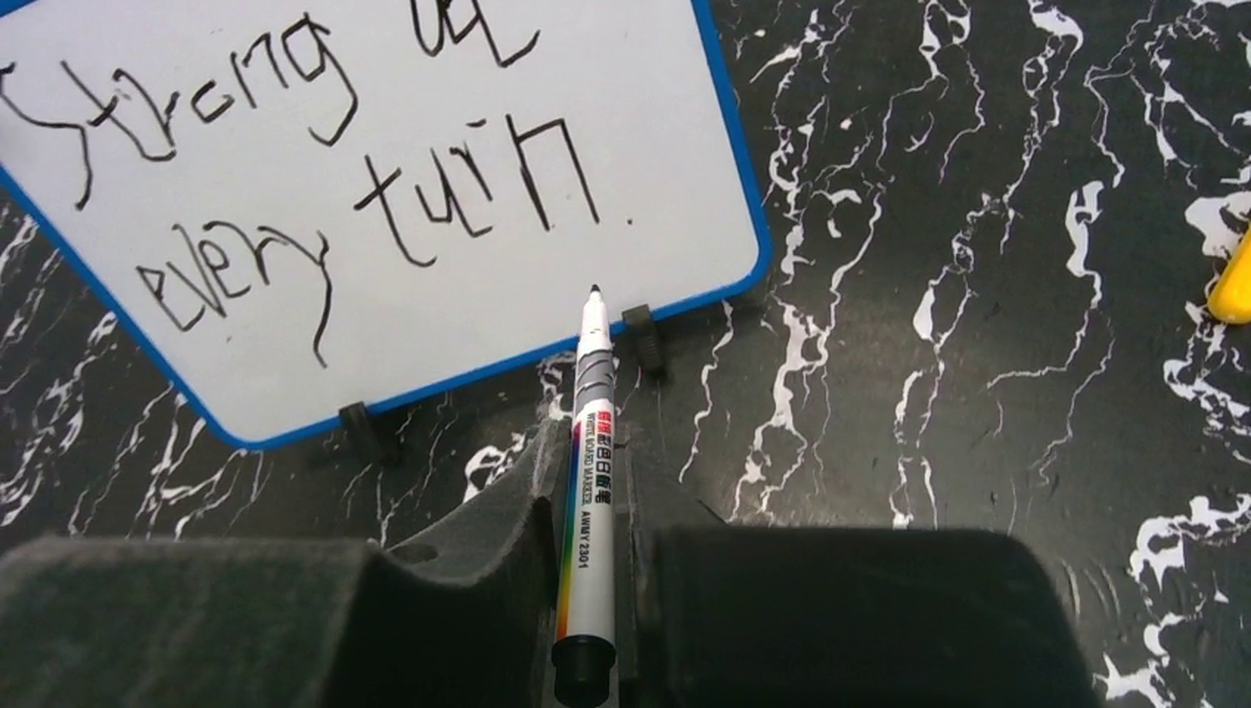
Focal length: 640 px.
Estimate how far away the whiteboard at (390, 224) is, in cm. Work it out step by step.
Real span ≈ 31.1 cm
Opposite edges: (43, 224), (763, 224)
Apparent span = 763 - 43 = 720 px
Distance = focal length × real span / apparent span = 640 × 31.1 / 720 = 27.6 cm
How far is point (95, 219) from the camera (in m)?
0.271
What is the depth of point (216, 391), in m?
0.317
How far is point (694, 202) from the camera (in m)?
0.276
